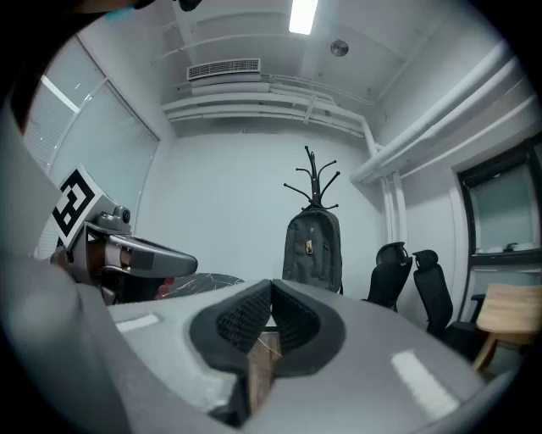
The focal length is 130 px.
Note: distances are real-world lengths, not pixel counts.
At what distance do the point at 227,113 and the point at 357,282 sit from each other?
2.84 m

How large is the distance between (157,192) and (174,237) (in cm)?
71.0

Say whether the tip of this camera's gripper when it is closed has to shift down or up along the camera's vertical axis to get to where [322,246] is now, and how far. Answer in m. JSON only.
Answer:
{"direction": "down", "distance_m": 0.101}

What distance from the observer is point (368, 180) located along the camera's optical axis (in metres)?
1.51

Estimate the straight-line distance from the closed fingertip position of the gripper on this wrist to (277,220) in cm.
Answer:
135.4

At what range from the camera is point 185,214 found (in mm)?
1409

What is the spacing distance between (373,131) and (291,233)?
1992 mm

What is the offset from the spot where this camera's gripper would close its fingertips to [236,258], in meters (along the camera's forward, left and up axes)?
(1.256, 0.386, -0.422)

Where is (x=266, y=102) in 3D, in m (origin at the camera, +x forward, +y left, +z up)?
(1.331, 0.071, 1.464)

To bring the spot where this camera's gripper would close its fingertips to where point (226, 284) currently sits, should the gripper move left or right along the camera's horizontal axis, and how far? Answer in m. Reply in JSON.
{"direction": "left", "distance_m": 0.422}

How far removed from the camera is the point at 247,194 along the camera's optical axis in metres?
1.49

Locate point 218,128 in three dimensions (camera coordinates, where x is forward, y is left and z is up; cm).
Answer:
(163.6, 80.0, 131.9)

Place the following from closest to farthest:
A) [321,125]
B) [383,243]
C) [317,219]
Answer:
[317,219], [383,243], [321,125]

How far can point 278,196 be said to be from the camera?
151.1cm

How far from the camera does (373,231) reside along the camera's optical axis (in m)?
1.54

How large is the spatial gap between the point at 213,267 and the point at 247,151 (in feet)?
4.97

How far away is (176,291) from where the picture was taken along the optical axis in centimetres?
86.1

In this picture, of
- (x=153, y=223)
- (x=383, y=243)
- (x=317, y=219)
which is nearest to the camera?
(x=317, y=219)

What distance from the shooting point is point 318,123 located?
4.844 ft

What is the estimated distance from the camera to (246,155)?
158.0 cm

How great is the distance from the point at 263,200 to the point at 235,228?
45.7 centimetres

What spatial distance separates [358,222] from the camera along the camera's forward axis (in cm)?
154.4

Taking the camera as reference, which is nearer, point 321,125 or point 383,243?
point 383,243

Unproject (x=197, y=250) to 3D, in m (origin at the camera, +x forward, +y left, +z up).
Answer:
(1.350, 0.868, -0.409)

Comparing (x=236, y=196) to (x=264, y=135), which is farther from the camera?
(x=264, y=135)

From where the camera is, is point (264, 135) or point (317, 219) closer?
point (317, 219)

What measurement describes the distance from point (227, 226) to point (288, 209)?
28.87 inches
